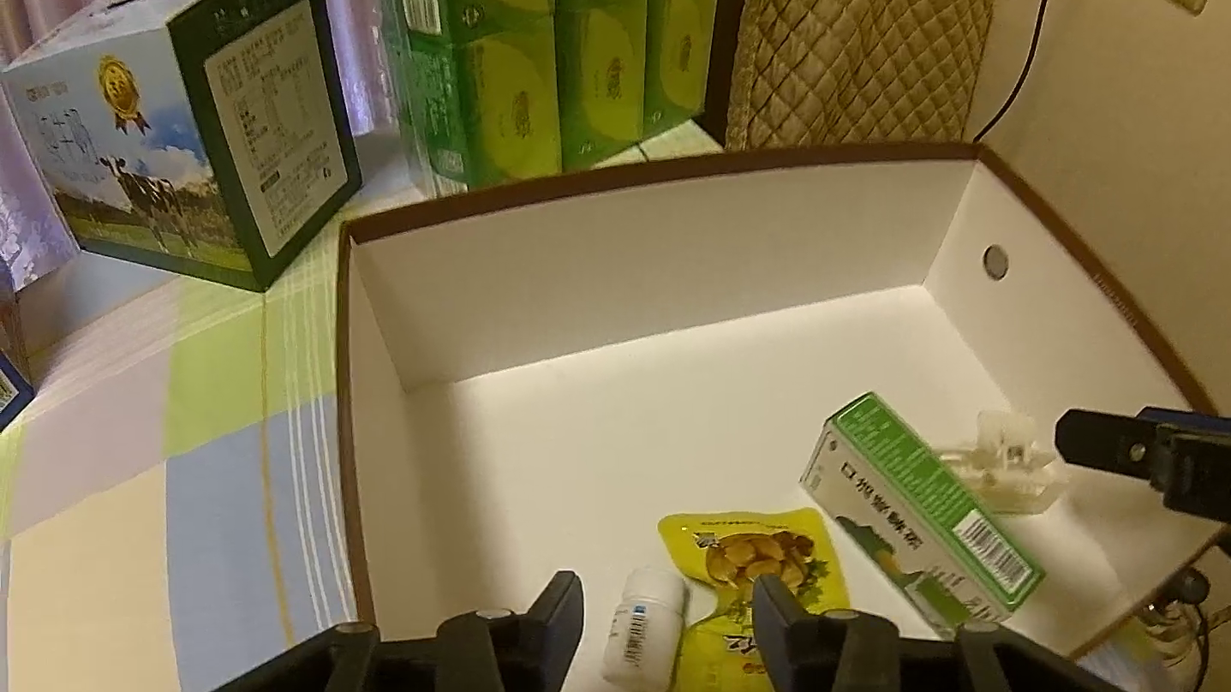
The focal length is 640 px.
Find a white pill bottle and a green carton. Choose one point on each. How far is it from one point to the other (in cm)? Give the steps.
White pill bottle: pixel (642, 640), depth ≈ 24.4 cm
Green carton: pixel (927, 512), depth ≈ 24.6 cm
Gap across the image ≈ 12.6 cm
Depth gap = 24.6 - 24.4 = 0.2 cm
Straight-line distance = sqrt(gap across the image^2 + depth gap^2) = sqrt(12.6^2 + 0.2^2) = 12.6 cm
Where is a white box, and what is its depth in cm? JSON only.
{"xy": [651, 292], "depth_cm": 33.0}
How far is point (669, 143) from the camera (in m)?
0.48
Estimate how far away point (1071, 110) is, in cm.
59.3
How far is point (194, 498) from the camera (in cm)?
27.4
